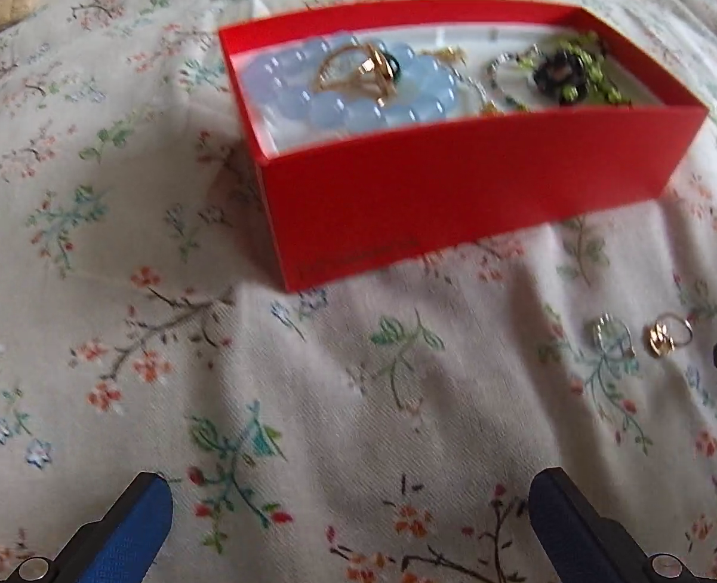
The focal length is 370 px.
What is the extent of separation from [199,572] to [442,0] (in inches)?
8.98

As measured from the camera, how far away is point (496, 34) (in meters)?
0.173

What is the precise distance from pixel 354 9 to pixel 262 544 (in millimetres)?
193

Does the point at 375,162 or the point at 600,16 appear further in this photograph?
the point at 600,16

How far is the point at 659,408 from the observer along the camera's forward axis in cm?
12.3

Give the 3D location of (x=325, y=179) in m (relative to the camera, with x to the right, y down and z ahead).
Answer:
(-0.008, -0.029, 0.109)

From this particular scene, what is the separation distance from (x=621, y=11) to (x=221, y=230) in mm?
413

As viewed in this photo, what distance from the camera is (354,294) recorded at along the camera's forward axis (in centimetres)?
14.5

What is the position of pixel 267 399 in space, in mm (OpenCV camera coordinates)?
(-26, 31, 120)

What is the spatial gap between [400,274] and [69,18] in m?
0.381

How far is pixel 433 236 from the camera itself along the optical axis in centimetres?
14.5

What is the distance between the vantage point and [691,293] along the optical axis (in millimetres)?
149

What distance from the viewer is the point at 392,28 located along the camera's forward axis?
0.164 m

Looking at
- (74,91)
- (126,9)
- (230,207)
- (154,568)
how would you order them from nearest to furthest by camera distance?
(154,568), (230,207), (74,91), (126,9)

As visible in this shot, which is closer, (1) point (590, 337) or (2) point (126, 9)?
(1) point (590, 337)

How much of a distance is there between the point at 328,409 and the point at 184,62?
211mm

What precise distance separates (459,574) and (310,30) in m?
0.197

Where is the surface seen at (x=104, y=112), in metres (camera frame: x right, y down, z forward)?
(-0.135, -0.101, 0.194)

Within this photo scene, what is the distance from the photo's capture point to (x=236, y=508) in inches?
4.08

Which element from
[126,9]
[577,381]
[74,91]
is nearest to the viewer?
[577,381]

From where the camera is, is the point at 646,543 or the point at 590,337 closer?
the point at 646,543

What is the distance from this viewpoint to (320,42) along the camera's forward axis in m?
0.152

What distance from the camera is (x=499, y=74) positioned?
16.0cm
